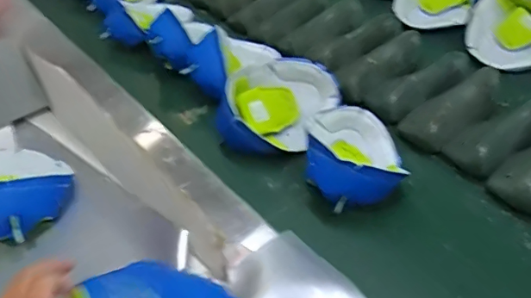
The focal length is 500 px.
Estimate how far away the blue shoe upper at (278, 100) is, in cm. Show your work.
Edge pixels: (219, 103), (340, 102)
True size ~ 20.0 cm
Size in pixels = sqrt((340 - 219)**2 + (103 - 102)**2) = 121 px
Distance = focal length * true size / size in pixels = 500 * 20.0 / 121 = 82.6 cm
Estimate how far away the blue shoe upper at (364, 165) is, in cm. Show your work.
Edge pixels: (324, 110), (372, 203)
True size ~ 15.3 cm
Size in pixels = sqrt((372 - 324)**2 + (203 - 110)**2) = 105 px
Distance = focal length * true size / size in pixels = 500 * 15.3 / 105 = 72.9 cm
